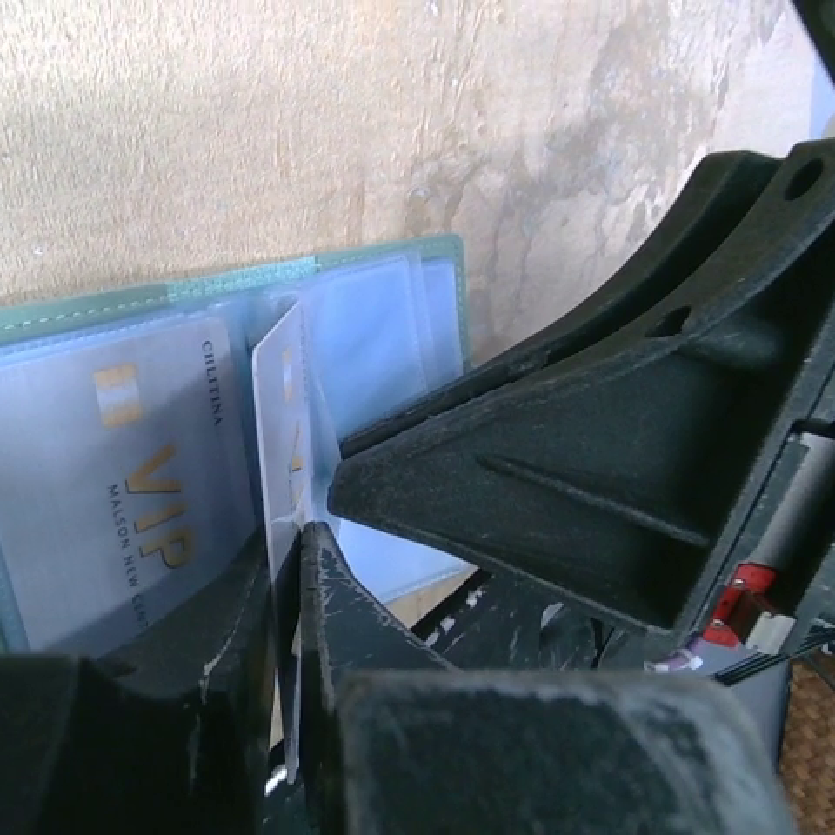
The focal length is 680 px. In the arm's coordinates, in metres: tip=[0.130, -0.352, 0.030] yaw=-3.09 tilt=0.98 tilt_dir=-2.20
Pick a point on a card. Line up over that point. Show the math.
Card: at (98, 439)
Spot straight below the gripper: (240, 520)
Gap right in the picture ~ -0.039 m
Gap up in the picture ~ 0.025 m
Picture right, in the arm's axes = (cos(yaw), sin(yaw)) = (cos(-3.09), sin(-3.09)) = (-0.999, -0.052)
Picture up, in the arm's axes = (-sin(yaw), cos(yaw)) = (0.052, -0.999)
Move = gap right * picture right + gap up * picture up = -0.039 * (-0.999, -0.052) + 0.025 * (0.052, -0.999) = (0.040, -0.023) m
Goal = tip + move = (0.130, -0.352) + (0.040, -0.023) = (0.170, -0.375) m
Length of the move = sqrt(0.040**2 + (-0.023)**2) = 0.046 m
Already lined up (within 0.02 m)? 0.046 >= 0.02, so no
